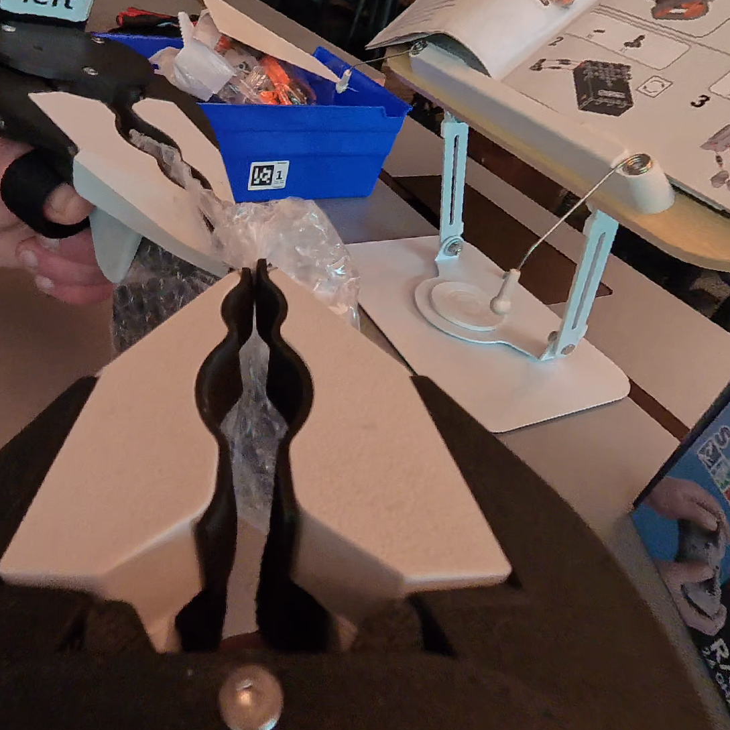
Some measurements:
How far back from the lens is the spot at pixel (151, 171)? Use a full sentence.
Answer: The camera sees the spot at pixel (151, 171) at a depth of 16.6 cm.
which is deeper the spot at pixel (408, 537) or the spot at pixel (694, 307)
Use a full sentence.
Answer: Comparing how far the spot at pixel (408, 537) and the spot at pixel (694, 307) are from the camera, the farther is the spot at pixel (694, 307).
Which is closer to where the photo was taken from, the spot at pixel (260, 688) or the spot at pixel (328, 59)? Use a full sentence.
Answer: Checking the spot at pixel (260, 688) against the spot at pixel (328, 59), the one with less depth is the spot at pixel (260, 688).
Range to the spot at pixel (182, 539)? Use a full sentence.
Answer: From the lens, the spot at pixel (182, 539) is about 6.7 cm away.
